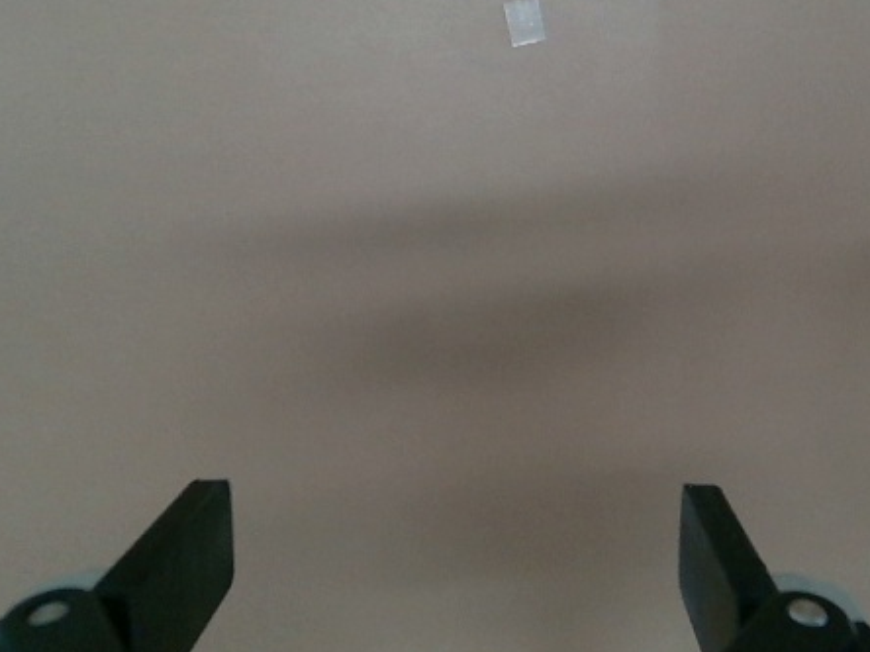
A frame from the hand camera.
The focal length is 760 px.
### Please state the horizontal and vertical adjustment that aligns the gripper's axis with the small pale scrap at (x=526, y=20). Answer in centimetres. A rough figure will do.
2 centimetres to the right; 16 centimetres up.

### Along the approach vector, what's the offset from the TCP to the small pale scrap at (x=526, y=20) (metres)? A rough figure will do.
0.37 metres.

